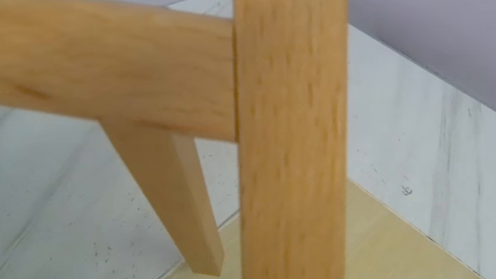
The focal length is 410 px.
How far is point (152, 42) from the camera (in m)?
0.07
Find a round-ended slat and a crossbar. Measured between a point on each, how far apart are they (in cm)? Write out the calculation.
Round-ended slat: at (292, 49), depth ≈ 6.6 cm
Crossbar: at (51, 61), depth ≈ 6.8 cm
Difference in the image plane ≈ 3.9 cm
Depth difference = 6.8 - 6.6 = 0.2 cm
Total distance = sqrt(difference in the image plane^2 + depth difference^2) = sqrt(3.9^2 + 0.2^2) = 3.9 cm
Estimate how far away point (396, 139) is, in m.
0.46
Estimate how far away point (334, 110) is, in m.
0.07
